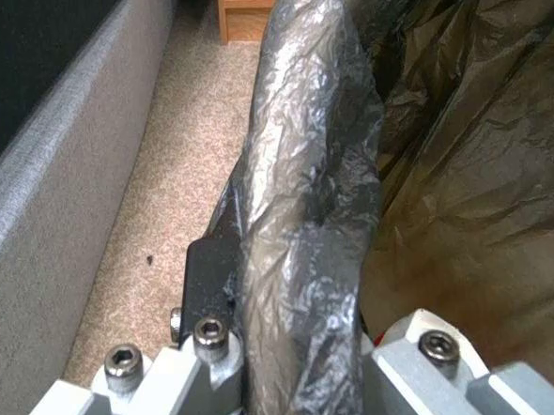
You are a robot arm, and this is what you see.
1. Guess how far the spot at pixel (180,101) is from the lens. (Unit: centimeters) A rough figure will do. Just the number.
74
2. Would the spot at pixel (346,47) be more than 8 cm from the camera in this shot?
Yes
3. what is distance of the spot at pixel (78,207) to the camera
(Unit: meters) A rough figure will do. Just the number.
0.44
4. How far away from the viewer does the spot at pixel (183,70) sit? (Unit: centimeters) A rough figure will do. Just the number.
79
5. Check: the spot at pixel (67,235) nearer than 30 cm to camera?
No
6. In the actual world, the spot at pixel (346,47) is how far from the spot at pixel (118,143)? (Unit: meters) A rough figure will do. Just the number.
0.47
